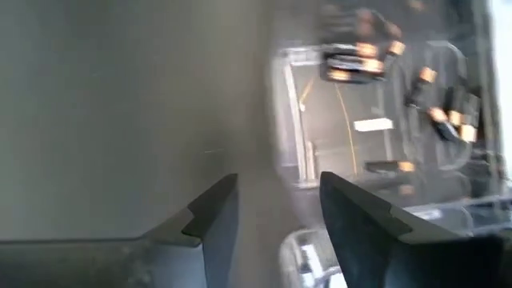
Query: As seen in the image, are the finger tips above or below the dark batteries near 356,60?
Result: In the image, the finger tips are below the dark batteries near 356,60.
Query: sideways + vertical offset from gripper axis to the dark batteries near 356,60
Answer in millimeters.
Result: You'd move 95 millimeters right and 43 millimeters up.
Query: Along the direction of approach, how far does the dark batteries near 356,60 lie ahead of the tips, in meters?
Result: 0.190 meters forward.
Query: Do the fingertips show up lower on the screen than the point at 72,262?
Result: No.
